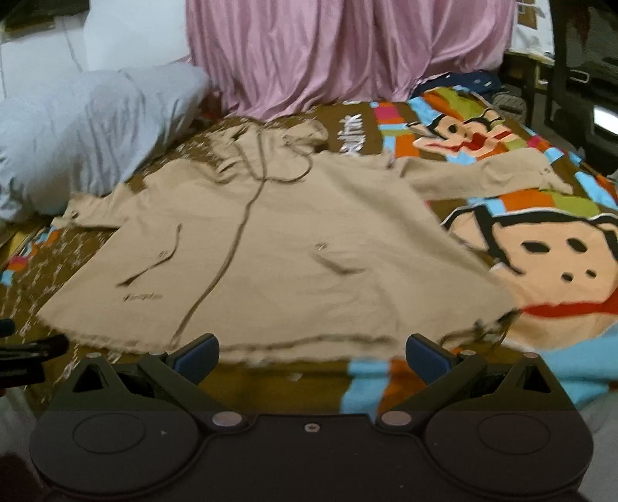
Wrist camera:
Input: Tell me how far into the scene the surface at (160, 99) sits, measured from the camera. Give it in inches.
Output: Somewhere near 32.2 inches.
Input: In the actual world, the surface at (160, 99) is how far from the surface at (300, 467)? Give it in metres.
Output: I'd say 1.152 metres.
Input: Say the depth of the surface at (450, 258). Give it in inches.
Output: Looks like 10.7 inches.
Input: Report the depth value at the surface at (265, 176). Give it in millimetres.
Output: Roughly 571 millimetres.
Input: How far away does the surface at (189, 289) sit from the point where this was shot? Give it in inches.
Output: Looks like 12.8 inches.
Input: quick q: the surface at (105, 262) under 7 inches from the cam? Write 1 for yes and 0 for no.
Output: 0
